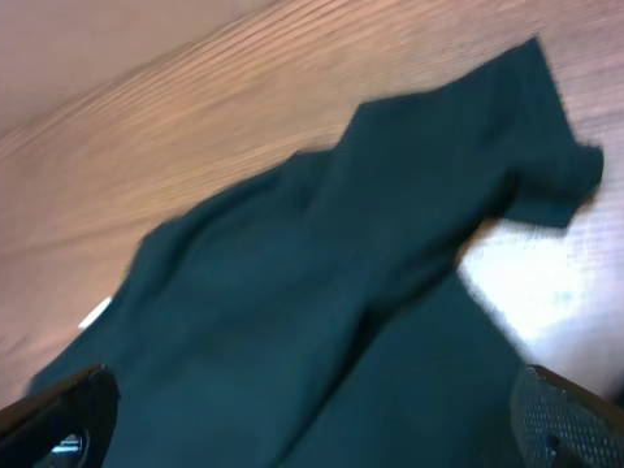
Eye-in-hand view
the cloth seen at (298, 342) lateral offset: left by 1 centimetre
measured depth of the cloth seen at (298, 342): 26 centimetres
